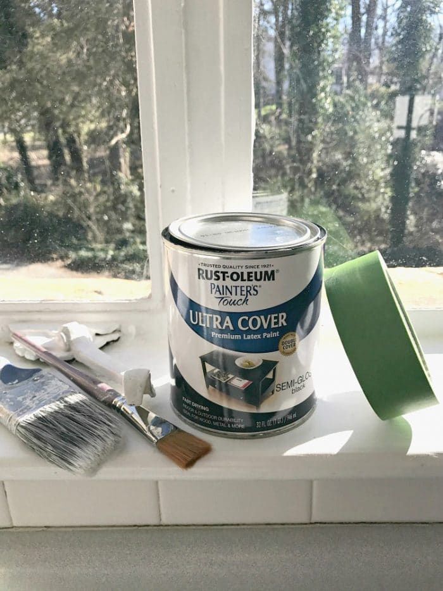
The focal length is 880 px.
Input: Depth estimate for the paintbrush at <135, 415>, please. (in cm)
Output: 60.4 cm from the camera.
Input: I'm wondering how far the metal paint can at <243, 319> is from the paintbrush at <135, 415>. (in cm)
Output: Roughly 11.5 cm.
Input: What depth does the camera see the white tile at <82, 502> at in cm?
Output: Its depth is about 61.9 cm.
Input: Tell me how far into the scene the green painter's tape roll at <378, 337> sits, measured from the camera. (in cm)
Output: I'd estimate 56.5 cm.
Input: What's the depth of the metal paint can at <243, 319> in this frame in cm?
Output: Estimated at 54.7 cm.
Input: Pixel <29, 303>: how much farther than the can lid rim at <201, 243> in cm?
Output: 17.7 cm farther.
